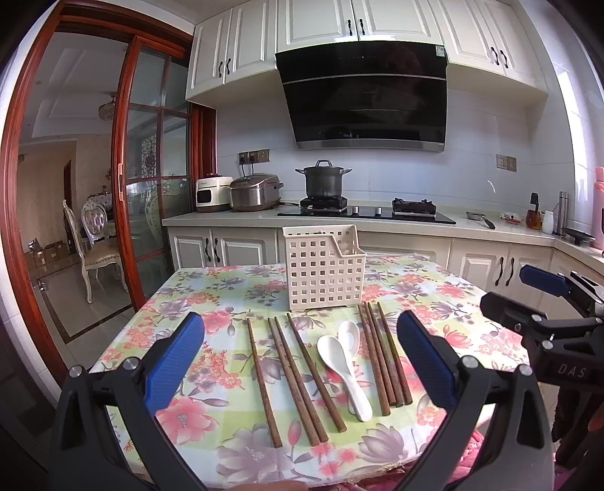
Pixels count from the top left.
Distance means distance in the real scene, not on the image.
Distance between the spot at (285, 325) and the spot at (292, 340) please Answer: 4.4 centimeters
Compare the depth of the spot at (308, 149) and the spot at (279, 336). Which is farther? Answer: the spot at (308, 149)
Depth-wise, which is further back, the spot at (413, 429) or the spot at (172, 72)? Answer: the spot at (172, 72)
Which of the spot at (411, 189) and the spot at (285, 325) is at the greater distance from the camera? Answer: the spot at (411, 189)
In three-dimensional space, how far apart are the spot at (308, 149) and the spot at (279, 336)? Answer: 134.7 centimeters
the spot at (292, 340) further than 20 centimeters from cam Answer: yep
